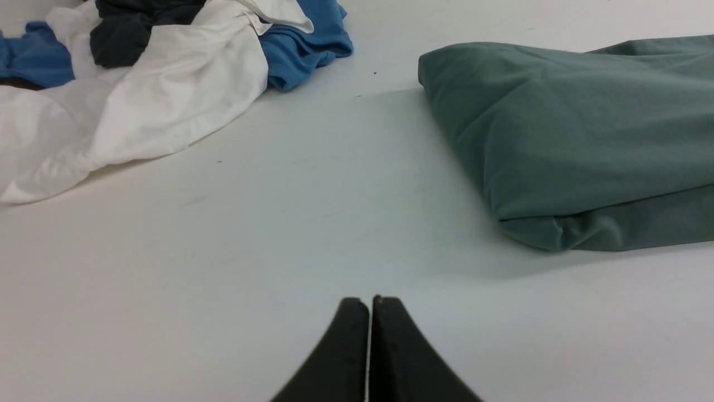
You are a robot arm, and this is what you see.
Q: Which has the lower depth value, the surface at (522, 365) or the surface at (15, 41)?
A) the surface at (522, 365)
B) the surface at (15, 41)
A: A)
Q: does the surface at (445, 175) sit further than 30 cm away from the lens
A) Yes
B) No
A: A)
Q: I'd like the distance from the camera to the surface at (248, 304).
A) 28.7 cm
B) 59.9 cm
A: A)
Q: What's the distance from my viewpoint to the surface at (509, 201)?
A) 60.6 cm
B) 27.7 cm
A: B)
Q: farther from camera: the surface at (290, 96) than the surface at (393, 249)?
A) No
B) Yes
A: B)
